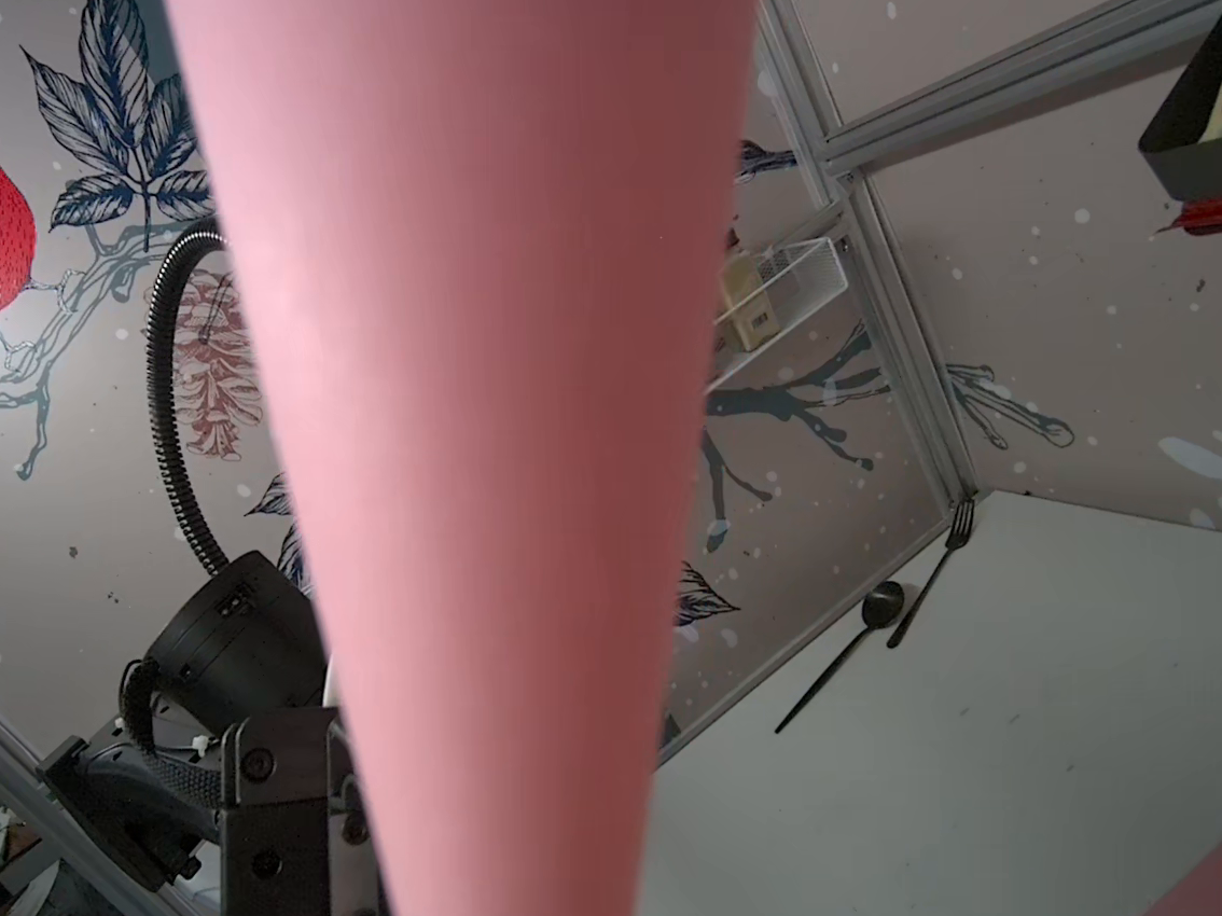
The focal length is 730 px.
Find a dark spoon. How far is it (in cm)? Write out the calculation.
Pixel: (882, 606)
Opposite edges: (774, 730), (900, 586)
Apparent size = sqrt((900 - 774)**2 + (730 - 586)**2) = 191 px
True size ~ 20.1 cm
Depth = focal length * true size / apparent size = 730 * 20.1 / 191 = 76.8 cm
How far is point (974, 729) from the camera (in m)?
0.632
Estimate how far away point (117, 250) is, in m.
0.663
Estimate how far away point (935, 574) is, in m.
0.805
